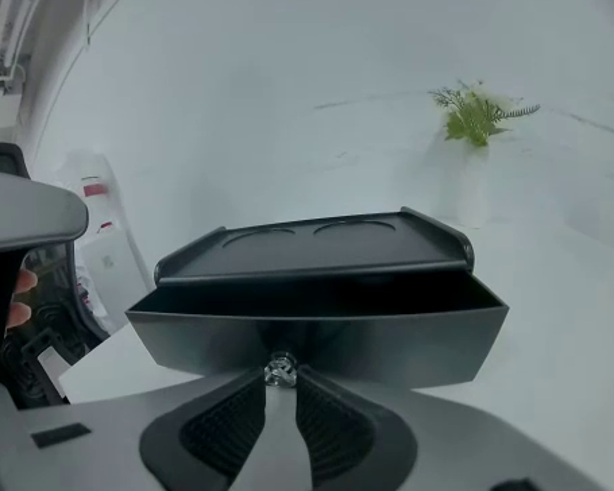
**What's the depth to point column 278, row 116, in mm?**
510

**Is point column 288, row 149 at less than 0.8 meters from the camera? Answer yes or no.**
yes

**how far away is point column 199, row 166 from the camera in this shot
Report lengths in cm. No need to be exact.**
62

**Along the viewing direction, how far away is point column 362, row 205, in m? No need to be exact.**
0.53

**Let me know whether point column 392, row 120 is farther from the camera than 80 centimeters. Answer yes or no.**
no

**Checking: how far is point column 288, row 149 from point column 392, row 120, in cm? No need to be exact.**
27

